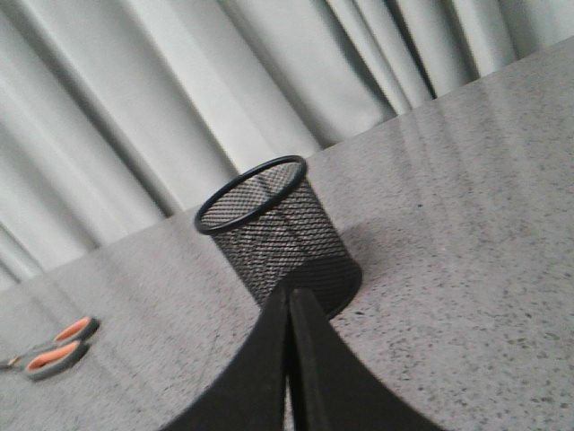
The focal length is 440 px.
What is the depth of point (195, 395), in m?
0.30
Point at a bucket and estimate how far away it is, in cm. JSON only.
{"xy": [276, 237], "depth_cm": 27.2}
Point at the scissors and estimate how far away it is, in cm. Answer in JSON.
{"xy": [56, 346], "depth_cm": 46.7}
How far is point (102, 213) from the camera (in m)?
0.75
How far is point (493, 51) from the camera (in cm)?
55.3
